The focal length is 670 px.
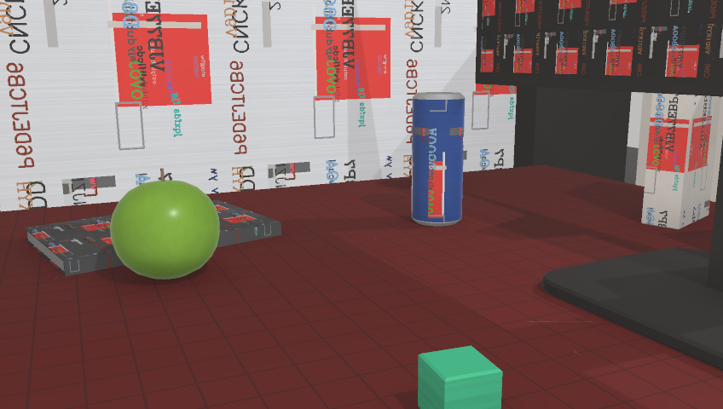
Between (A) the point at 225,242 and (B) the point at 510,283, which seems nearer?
(B) the point at 510,283

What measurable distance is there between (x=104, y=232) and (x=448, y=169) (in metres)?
0.336

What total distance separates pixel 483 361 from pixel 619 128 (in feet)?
7.526

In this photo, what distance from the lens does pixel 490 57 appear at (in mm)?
648

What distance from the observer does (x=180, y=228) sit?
0.496 meters

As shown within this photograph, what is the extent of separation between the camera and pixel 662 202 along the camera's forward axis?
676 millimetres

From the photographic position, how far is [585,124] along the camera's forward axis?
2.345m

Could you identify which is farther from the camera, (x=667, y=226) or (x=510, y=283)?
(x=667, y=226)

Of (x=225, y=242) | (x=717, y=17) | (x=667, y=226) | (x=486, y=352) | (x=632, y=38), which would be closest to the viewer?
(x=486, y=352)

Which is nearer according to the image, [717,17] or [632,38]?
[717,17]

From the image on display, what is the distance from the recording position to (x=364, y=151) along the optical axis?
3.438 feet

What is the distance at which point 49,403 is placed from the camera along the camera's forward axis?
1.114 ft

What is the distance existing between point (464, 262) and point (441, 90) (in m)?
0.565

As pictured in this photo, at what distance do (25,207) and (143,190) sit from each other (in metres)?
0.452

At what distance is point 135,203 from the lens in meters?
0.499

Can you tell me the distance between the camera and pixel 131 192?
1.675 ft

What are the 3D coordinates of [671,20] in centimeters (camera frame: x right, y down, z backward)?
(21.5, -12.7, -46.6)

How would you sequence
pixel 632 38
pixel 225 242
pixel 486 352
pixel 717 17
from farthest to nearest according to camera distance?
pixel 225 242 → pixel 632 38 → pixel 717 17 → pixel 486 352

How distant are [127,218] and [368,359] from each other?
0.728 ft

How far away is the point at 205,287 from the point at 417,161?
0.269 meters

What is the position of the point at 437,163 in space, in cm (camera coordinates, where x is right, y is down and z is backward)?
(7.6, -4.1, -67.2)

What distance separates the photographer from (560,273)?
505 millimetres

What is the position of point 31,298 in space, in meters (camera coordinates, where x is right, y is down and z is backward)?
(-0.240, 0.069, -0.489)
